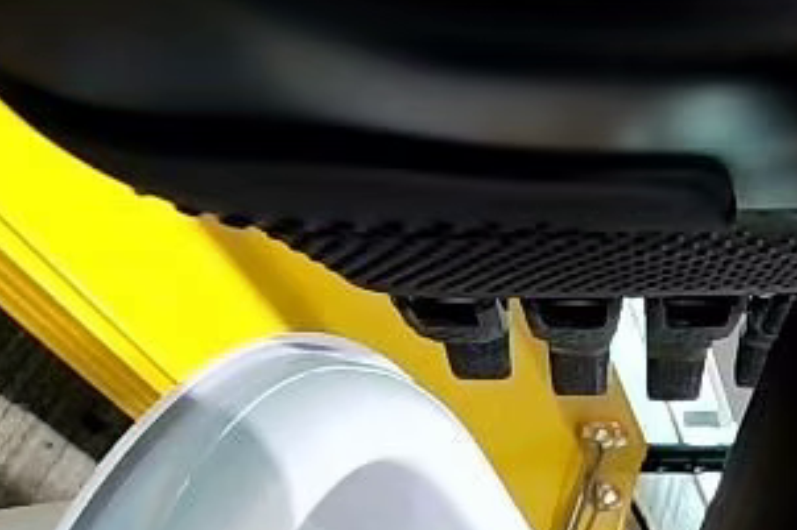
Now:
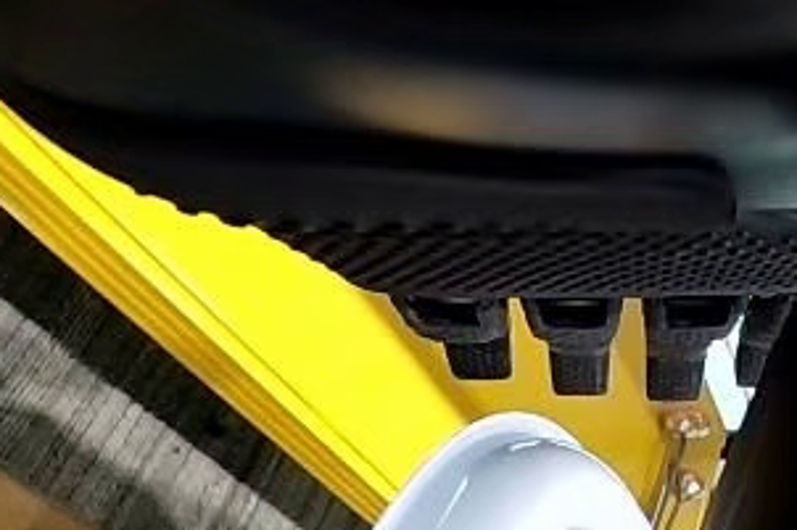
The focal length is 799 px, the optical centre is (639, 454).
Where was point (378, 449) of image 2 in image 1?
hidden
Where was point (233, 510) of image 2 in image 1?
hidden
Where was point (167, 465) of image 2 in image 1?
[38, 461]
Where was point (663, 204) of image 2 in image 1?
on the gripper
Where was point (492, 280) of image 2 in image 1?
on the gripper
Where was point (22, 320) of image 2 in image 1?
out of view
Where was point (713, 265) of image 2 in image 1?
on the gripper
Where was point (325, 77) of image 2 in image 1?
on the gripper
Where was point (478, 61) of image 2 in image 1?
on the gripper
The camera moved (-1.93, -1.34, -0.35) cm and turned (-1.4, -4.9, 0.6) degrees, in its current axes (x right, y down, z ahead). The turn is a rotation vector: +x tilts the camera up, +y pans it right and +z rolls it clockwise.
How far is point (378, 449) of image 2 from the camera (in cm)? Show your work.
Match in image 1: hidden, so can't triangulate
Estimated depth ≈ 56.0 cm
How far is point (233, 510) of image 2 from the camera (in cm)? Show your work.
Match in image 1: hidden, so can't triangulate
Estimated depth ≈ 65.3 cm
